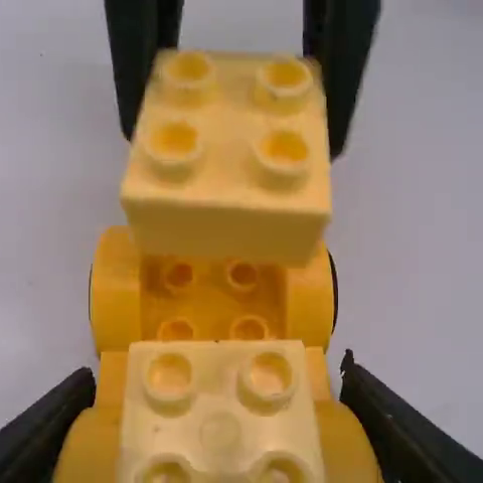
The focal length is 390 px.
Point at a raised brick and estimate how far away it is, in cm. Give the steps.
Location: (227, 223)
Edge pixels: (132, 147), (330, 164)
Span in pixels = sqrt((330 - 132)^2 + (164 - 147)^2) = 199 px
True span: about 3.3 cm
Distance = focal length * true span / span in pixels = 390 * 3.3 / 199 = 6.5 cm
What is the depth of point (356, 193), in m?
0.154
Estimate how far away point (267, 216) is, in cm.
6.2
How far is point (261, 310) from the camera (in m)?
0.088
